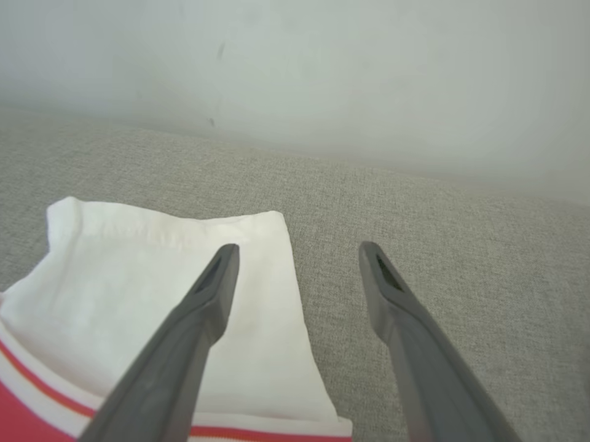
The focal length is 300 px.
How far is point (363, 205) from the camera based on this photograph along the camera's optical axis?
7.02 inches

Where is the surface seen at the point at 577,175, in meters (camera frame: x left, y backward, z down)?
(-0.313, -0.318, -0.051)

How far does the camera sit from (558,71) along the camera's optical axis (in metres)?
0.25

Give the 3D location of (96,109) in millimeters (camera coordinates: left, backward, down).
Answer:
(260, -413, -145)

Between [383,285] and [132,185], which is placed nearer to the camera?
[383,285]

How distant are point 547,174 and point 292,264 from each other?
1.124ft

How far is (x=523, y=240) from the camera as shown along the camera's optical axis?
162 mm

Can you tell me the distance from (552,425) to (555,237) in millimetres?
105

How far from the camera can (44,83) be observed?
1.304 feet

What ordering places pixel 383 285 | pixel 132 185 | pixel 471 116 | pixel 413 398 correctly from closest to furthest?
pixel 413 398, pixel 383 285, pixel 132 185, pixel 471 116

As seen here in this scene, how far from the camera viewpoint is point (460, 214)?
0.576ft

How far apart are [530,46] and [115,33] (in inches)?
15.42

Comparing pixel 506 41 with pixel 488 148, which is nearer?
pixel 506 41

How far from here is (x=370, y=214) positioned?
0.570 feet

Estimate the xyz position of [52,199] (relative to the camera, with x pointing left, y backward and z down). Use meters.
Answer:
(0.140, -0.179, -0.012)

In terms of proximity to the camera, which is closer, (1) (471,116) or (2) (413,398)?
(2) (413,398)

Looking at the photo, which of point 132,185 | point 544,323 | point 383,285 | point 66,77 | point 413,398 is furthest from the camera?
point 66,77

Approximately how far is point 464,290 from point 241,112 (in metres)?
0.31

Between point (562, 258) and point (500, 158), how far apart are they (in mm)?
211

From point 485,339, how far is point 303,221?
0.10 meters

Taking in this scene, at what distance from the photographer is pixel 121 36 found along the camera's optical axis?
0.33 metres

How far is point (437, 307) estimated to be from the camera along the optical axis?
136 millimetres

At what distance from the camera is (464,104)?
295mm
